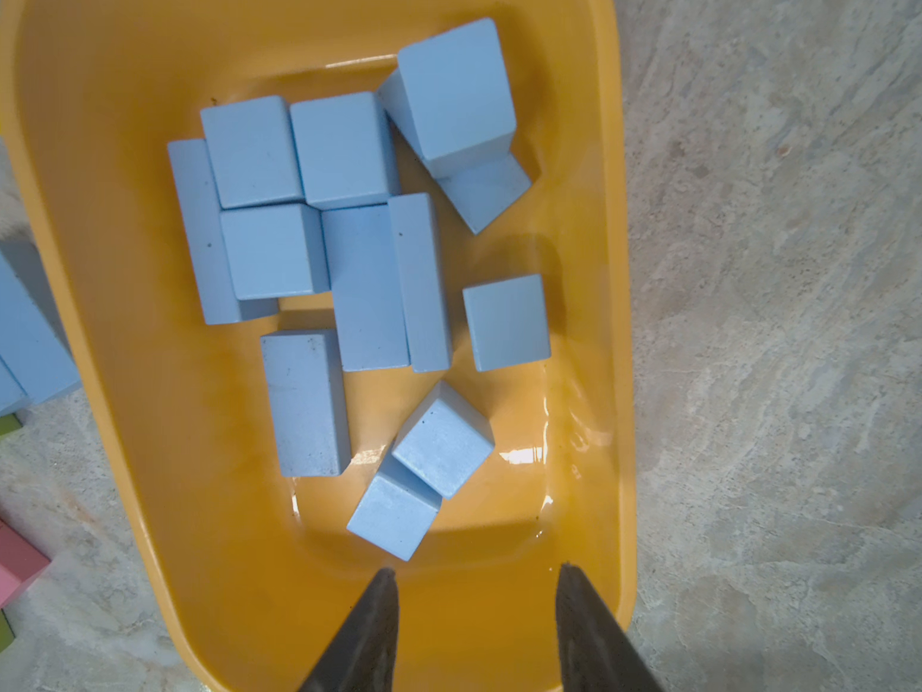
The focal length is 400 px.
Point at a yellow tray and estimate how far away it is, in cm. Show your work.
Location: (109, 165)
Endpoints: (69, 337), (629, 332)
Span in the image = √((629 - 69)² + (337 - 332)²) = 560 px
Real span ≈ 16.6 cm
Distance from the camera = focal length × real span / span in the image = 400 × 16.6 / 560 = 11.9 cm
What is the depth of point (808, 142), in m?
0.164
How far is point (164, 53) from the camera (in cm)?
13.4
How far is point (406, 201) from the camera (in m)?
0.141
